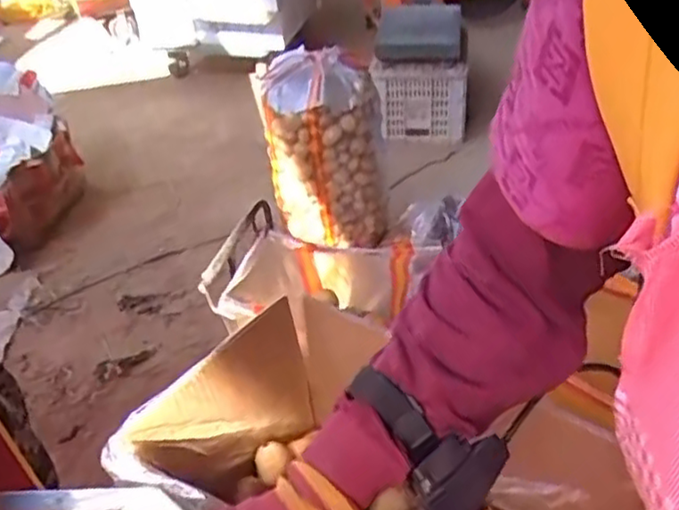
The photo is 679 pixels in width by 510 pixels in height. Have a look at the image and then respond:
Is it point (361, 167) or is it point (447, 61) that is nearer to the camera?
point (361, 167)

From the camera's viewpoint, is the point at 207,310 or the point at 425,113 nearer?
the point at 207,310

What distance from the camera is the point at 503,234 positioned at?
0.393 meters

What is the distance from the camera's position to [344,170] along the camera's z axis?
159.3cm

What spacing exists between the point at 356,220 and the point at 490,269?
130.5 centimetres

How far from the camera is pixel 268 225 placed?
1.002 meters

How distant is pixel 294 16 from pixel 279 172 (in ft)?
3.919

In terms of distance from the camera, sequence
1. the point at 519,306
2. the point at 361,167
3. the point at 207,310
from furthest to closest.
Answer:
the point at 207,310 → the point at 361,167 → the point at 519,306

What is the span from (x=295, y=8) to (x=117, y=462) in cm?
223.6

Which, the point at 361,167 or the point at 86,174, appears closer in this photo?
the point at 361,167

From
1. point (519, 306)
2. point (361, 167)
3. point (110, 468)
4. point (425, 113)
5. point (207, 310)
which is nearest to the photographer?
point (519, 306)

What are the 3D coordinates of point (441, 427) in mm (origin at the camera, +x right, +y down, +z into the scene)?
(60, 101, 410)

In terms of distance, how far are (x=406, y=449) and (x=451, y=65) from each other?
6.536 ft

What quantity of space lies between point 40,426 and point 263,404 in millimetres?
980

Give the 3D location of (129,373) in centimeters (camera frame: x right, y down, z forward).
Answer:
(-49.3, 27.7, 163.8)

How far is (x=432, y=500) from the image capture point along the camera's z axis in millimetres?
397

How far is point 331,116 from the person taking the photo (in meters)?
1.526

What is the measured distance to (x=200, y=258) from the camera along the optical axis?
6.506ft

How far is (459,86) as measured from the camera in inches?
90.28

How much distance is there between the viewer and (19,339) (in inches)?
69.19

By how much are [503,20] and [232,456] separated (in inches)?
96.47

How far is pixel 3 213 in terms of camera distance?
77.68 inches

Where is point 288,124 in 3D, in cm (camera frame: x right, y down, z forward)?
(-11.2, -28.6, 152.8)
